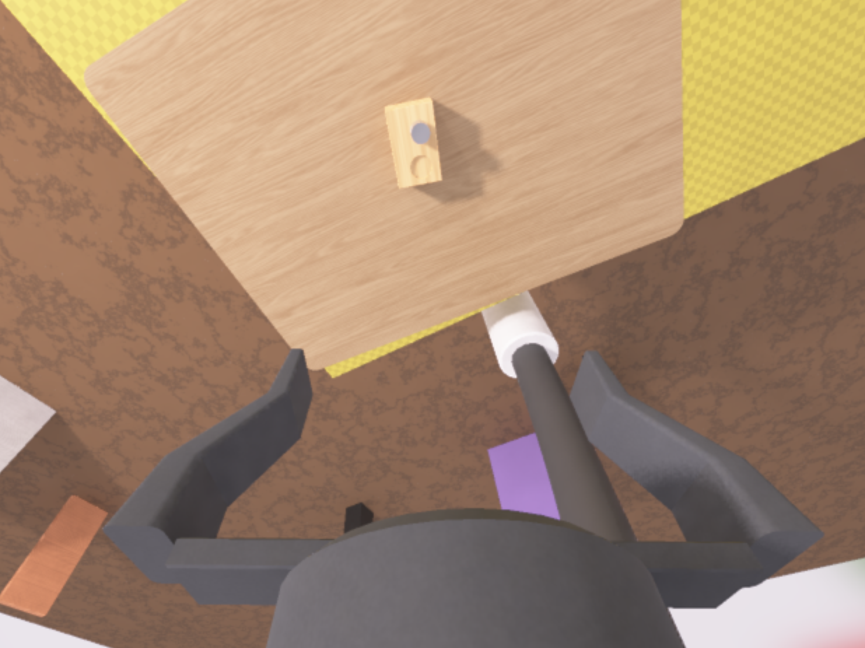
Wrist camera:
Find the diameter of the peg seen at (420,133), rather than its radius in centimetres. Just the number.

2

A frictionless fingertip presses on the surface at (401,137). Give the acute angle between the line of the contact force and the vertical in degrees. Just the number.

0

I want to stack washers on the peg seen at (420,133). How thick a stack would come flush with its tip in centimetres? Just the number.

2

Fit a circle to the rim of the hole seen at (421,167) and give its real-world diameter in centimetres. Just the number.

2

